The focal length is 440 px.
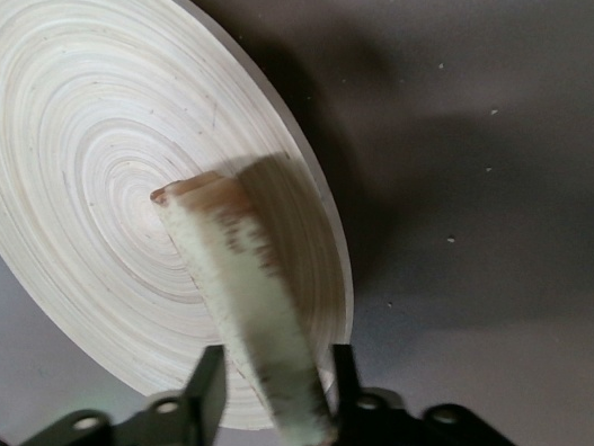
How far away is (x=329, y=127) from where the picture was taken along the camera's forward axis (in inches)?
8.20

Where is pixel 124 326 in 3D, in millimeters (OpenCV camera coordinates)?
(-134, 80, 342)

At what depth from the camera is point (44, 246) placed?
0.336 metres

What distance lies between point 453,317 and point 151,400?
0.160m

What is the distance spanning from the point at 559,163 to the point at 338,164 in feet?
0.314

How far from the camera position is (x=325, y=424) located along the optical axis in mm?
164

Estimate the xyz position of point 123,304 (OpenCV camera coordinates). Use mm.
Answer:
(-132, 62, 336)

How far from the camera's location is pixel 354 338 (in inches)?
10.56

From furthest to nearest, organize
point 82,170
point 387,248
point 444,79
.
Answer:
point 82,170
point 387,248
point 444,79

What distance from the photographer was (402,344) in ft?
0.824

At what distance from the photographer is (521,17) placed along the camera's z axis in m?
0.151

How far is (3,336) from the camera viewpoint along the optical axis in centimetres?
57.8

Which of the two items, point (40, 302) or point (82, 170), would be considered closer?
point (82, 170)

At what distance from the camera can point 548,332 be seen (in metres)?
0.204

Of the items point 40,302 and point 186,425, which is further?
point 40,302

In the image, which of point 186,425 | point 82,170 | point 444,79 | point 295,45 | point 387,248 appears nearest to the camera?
point 186,425

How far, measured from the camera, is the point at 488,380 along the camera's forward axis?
23.4 cm

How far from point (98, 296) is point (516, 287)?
294 mm

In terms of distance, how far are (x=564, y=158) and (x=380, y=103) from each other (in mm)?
77

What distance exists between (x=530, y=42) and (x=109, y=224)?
27.3 centimetres

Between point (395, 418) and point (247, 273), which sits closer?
point (395, 418)

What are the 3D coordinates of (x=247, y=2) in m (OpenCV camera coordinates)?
(-0.023, -0.102, 0.198)

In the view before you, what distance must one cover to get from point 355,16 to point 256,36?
5.1cm
